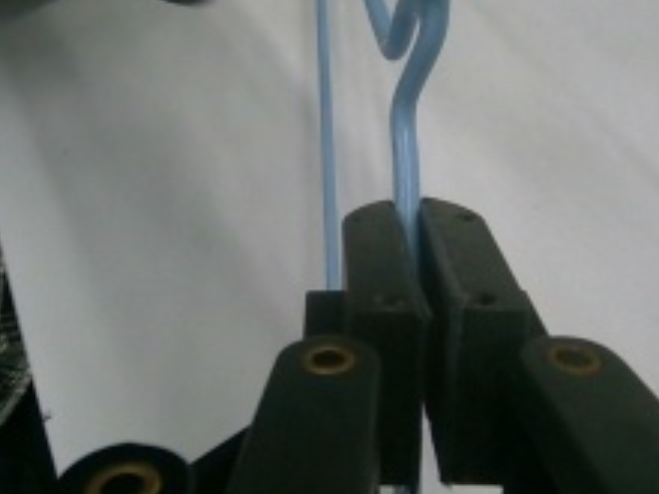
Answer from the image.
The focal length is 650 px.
Looking through the camera, the spot at (121, 91) is about 0.287 meters away.
Along the camera's viewing axis, the spot at (76, 309) is 0.251 meters out.
Measured from the camera, the spot at (103, 435) is 0.229 meters away.
The distance between the lens and the spot at (489, 318) is 0.078 meters.
